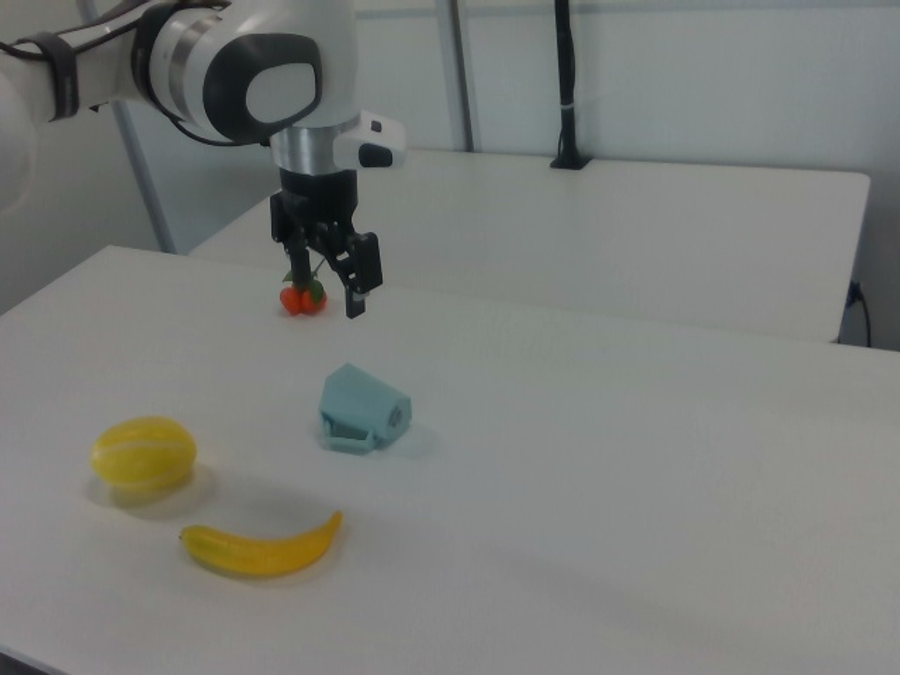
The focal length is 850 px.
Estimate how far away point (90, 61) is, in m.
0.693
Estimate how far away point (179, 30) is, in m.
0.687
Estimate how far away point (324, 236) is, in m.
0.861
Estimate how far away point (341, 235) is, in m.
0.848
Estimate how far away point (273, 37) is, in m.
0.685
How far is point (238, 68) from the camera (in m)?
0.665
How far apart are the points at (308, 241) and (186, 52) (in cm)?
25.6
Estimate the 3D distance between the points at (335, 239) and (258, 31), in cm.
23.1
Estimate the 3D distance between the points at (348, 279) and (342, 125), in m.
0.161
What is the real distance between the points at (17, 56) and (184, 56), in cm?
12.0
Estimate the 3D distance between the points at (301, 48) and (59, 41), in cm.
18.8
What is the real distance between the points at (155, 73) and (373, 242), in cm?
25.1
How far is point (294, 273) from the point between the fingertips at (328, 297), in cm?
4.8
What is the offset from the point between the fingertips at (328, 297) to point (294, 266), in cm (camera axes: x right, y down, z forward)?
-3.7, -3.4, 0.3
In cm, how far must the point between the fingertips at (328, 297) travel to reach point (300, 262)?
5.1
